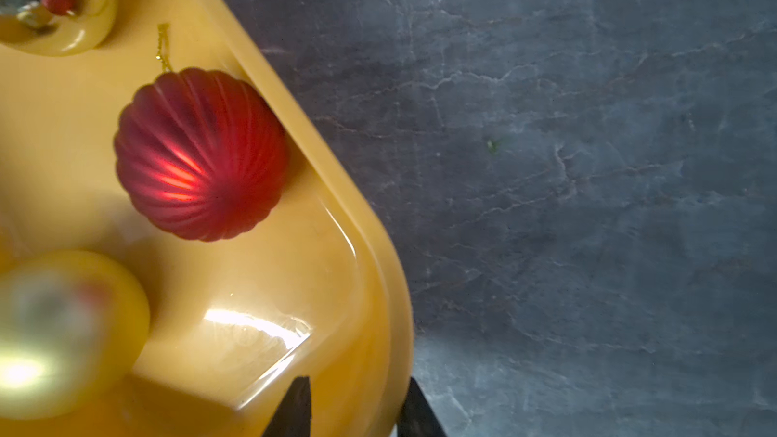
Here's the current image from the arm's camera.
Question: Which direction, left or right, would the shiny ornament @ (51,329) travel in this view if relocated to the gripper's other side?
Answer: Right

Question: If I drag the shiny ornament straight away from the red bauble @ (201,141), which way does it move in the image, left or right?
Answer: Left

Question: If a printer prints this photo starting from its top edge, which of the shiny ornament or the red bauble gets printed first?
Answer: The red bauble

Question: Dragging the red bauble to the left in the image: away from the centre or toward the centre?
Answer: Away from the centre

